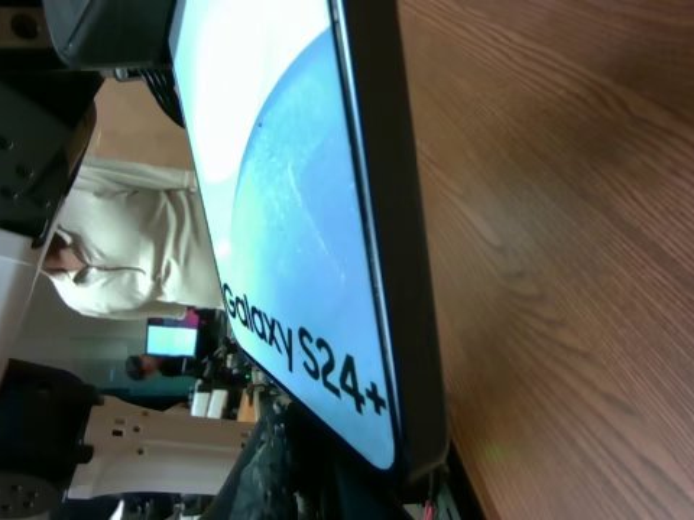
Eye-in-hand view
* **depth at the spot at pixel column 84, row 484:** 333 millimetres
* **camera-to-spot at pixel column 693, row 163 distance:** 280 millimetres
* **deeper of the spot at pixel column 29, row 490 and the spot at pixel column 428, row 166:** The spot at pixel column 428, row 166
